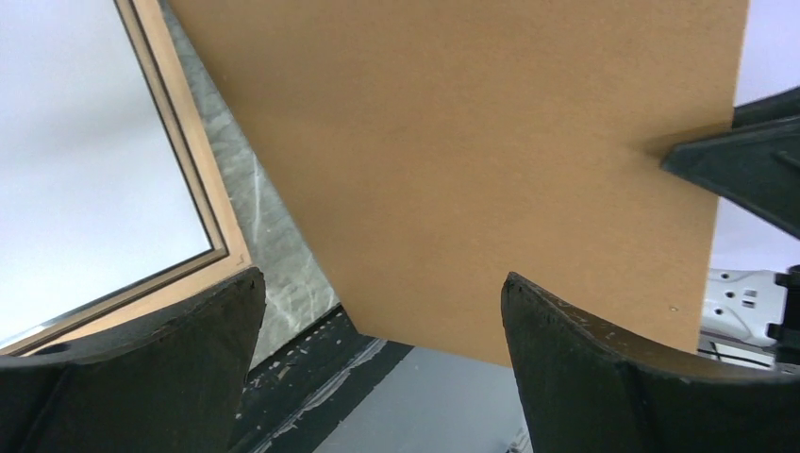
the plain brown backing board at 462,125 horizontal side vs hand = Right
the plain brown backing board at 462,125 offset from the jaw tips along pointing direction = 106 millimeters
